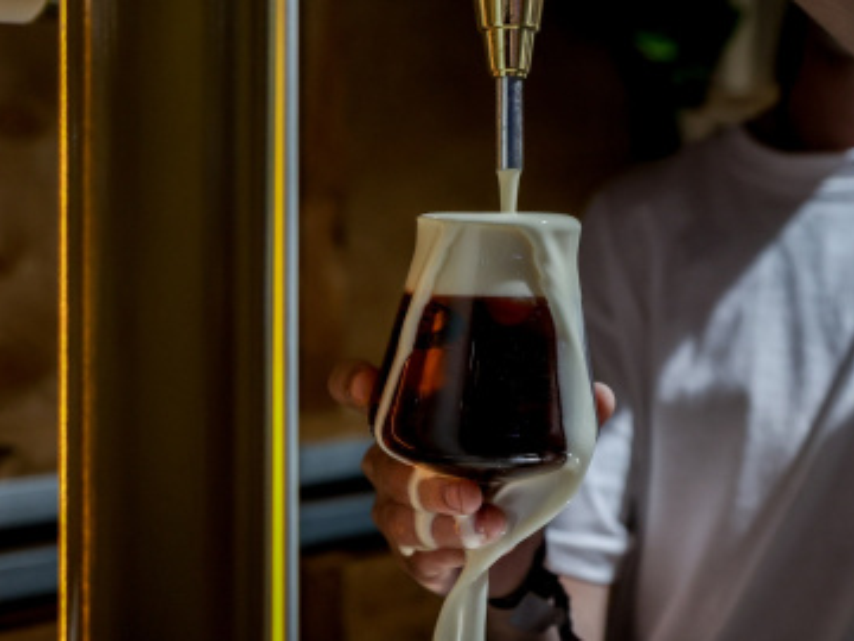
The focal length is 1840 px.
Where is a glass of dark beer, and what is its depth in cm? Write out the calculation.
Location: (487, 350)
Opposite edges: (470, 478), (506, 214)
Apparent size = sqrt((506 - 470)**2 + (478 - 214)**2) = 266 px
Real size ~ 11.0 cm
Depth = focal length * real size / apparent size = 1840 * 11.0 / 266 = 76.1 cm
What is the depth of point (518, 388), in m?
0.755
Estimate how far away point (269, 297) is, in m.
0.639
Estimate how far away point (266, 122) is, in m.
0.634
